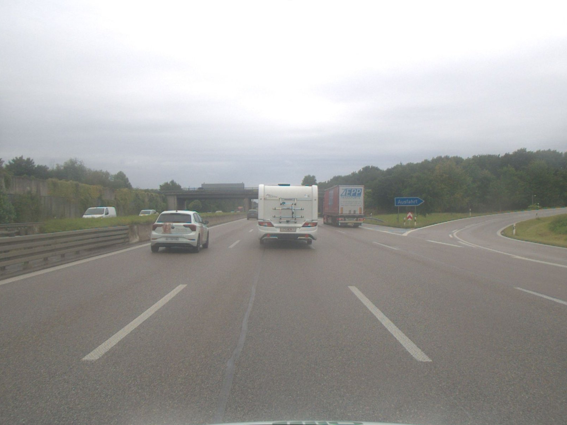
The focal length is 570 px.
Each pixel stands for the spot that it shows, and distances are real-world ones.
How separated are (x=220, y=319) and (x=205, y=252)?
42.9 ft

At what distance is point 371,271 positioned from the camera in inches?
595

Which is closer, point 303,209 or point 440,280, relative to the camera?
point 440,280

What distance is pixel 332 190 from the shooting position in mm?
61964

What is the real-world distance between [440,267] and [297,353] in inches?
416

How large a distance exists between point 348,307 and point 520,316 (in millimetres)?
2599

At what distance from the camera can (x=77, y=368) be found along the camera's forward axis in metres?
5.53

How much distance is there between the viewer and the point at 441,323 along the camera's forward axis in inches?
317

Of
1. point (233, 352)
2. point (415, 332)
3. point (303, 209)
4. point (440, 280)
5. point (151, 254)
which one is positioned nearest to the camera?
point (233, 352)

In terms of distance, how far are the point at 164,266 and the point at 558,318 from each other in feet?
32.7

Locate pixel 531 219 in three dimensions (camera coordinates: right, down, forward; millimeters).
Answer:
(31567, 777, 72722)

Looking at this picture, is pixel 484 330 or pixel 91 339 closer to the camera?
pixel 91 339

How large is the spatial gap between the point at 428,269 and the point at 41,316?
34.1ft

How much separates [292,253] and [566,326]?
13328 millimetres

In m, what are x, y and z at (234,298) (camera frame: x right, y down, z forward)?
(-0.86, 1.45, 10.06)

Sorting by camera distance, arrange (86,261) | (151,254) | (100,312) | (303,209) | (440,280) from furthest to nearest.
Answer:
(303,209)
(151,254)
(86,261)
(440,280)
(100,312)

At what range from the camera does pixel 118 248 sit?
22.7 m

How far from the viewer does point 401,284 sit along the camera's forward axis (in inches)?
477

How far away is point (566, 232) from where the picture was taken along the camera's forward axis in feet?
137

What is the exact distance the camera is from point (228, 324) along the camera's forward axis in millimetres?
7894

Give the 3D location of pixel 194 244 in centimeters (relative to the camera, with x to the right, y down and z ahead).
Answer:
(-300, 101, 1918)

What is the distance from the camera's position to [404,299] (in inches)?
404
